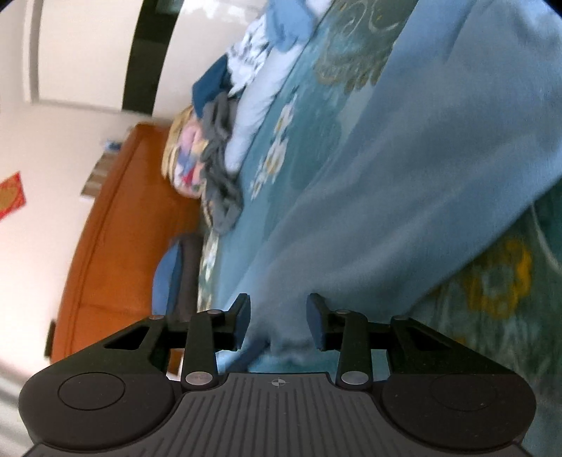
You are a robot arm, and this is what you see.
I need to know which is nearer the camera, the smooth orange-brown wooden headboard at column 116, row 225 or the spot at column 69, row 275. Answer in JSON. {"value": "spot at column 69, row 275"}
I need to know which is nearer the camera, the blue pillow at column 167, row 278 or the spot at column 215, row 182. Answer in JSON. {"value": "spot at column 215, row 182"}
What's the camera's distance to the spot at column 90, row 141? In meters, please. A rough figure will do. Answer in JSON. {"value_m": 1.46}
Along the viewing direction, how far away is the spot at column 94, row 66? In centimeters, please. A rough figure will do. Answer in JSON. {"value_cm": 130}
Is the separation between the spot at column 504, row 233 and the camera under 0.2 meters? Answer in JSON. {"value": true}
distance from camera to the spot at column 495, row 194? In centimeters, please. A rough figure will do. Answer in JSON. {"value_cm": 8}
